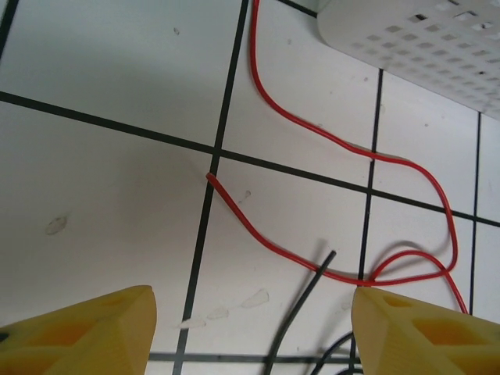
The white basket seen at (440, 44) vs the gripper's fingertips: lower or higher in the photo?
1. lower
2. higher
2
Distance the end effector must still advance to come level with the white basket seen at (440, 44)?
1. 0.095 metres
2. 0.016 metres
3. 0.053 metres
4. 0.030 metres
1
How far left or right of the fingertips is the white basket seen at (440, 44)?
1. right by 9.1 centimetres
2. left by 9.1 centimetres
1
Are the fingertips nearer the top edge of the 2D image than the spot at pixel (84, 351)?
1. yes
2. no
1
